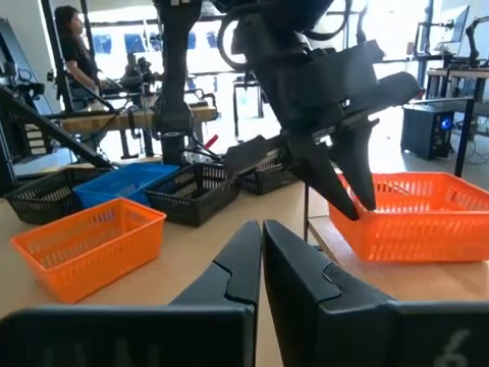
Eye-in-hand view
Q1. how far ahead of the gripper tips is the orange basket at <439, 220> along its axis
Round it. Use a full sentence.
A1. The approach-axis offset between the TCP and the orange basket at <439, 220> is 0.19 m.

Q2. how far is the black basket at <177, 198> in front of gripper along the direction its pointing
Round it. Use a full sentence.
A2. Along the tool axis, the black basket at <177, 198> sits beyond the tool tip by 0.37 m.

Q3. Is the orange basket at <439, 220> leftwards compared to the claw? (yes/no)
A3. No.

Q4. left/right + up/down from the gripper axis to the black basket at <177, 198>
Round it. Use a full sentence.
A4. The sideways and vertical offset from the gripper's axis to the black basket at <177, 198> is 0.10 m to the left and 0.14 m down.

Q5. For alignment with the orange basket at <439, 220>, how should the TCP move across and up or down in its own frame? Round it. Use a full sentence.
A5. To center the orange basket at <439, 220> on the tool axis, the gripper moves 0.19 m to the right and 0.09 m down.

